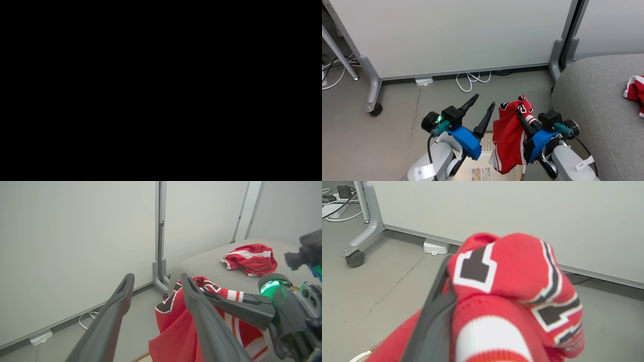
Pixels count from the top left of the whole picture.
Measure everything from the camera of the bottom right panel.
Question: Which one's further back, the spot at 632,304 or the spot at 347,240?
Answer: the spot at 347,240

Question: Give an estimate of the distance between the spot at 613,273 and the spot at 496,227.
Answer: about 35.0 cm

Question: Is the spot at 574,249 more remote from the camera than the spot at 335,268? Yes or no?
Answer: no

Question: How far into the scene is the spot at 496,227, counting from the camera?
Answer: about 74.9 cm

Question: Depth estimate for the spot at 613,273, please.
Answer: about 71.6 cm

Question: Work out how far the spot at 515,204 is from the camera's viewpoint.
Answer: about 68.1 cm

